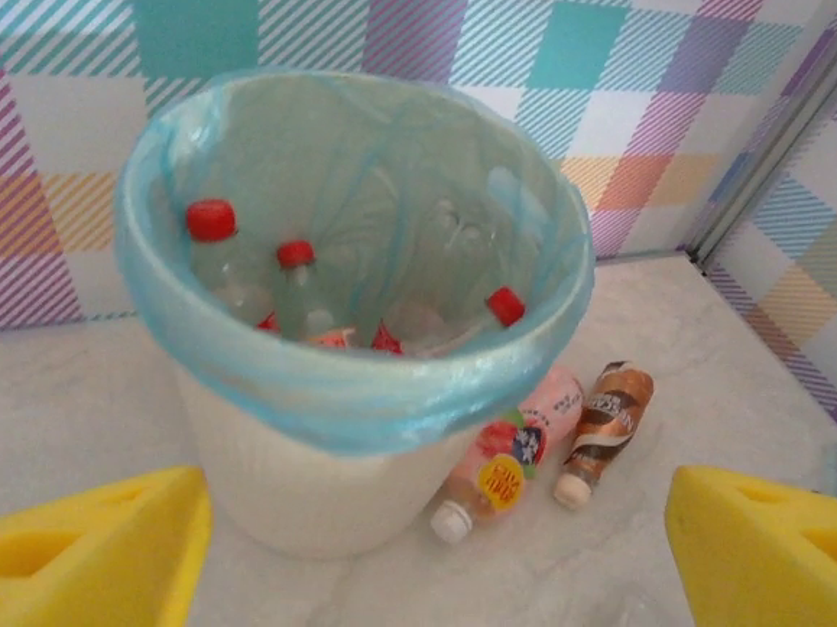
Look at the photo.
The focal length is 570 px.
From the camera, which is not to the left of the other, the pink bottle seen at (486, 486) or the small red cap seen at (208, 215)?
the pink bottle
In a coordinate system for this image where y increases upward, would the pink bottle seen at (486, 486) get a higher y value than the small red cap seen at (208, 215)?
no
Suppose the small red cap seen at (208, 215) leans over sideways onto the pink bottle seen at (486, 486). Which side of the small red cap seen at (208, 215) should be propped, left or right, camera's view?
right
